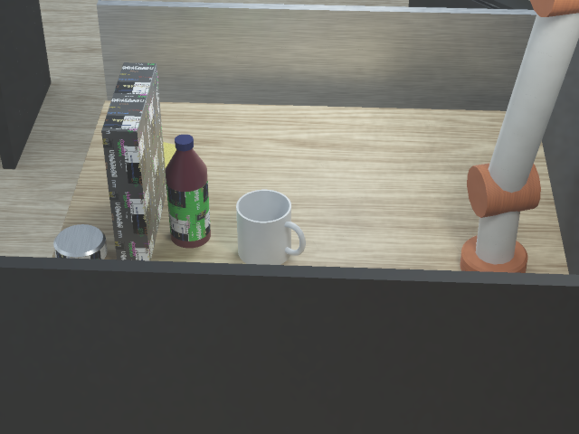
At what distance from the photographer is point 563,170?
1.993 meters

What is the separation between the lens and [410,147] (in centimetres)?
220.4

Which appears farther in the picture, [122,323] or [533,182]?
[533,182]

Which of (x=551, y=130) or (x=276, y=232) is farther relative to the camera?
(x=551, y=130)

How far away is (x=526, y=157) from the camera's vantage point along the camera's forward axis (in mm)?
1723

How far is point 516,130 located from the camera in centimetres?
168.3

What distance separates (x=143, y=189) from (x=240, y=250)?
0.199 metres

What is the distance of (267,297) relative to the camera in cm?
133.5

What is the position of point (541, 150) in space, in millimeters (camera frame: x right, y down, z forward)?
(469, -124, 2196)

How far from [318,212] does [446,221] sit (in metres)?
0.220

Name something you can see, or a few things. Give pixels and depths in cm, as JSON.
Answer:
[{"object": "mug", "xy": [266, 234], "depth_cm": 188.7}, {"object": "can", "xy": [80, 242], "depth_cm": 192.8}]

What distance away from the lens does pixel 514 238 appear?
1.862m

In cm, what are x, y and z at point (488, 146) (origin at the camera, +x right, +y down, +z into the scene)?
(37.4, -13.3, 220.8)

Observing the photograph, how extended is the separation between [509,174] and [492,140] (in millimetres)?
480

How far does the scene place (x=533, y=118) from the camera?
1.654m

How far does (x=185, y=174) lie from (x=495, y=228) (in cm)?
49.6

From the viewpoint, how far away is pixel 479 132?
2.245m
